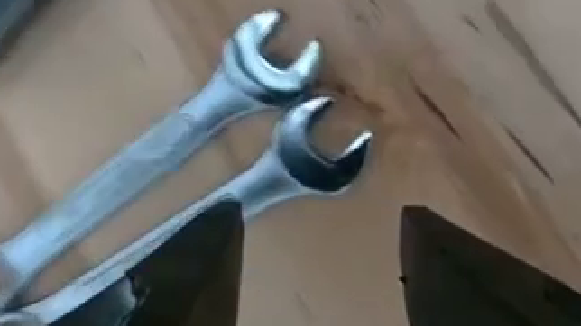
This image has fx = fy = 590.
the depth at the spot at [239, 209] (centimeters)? 10.1 cm.
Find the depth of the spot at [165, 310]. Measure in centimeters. 6.5 cm.
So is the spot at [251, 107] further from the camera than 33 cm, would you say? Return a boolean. False
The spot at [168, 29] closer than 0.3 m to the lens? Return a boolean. True
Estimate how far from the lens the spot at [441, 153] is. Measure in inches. 5.4 in.
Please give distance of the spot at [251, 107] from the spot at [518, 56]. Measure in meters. 0.063 m.
